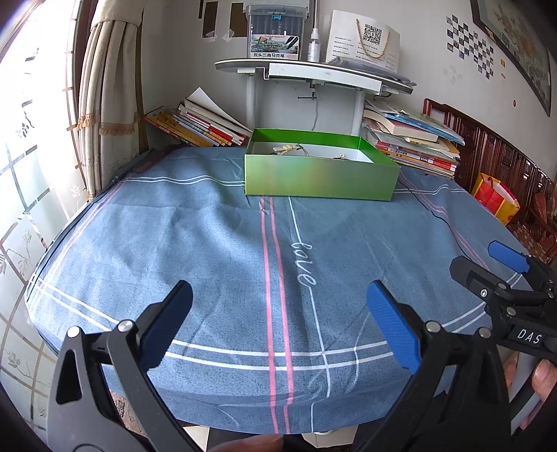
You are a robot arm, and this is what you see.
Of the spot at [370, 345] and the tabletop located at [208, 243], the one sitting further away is the tabletop located at [208, 243].
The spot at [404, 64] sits 53.2 cm from the camera.
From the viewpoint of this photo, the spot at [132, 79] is 32.0 cm away.
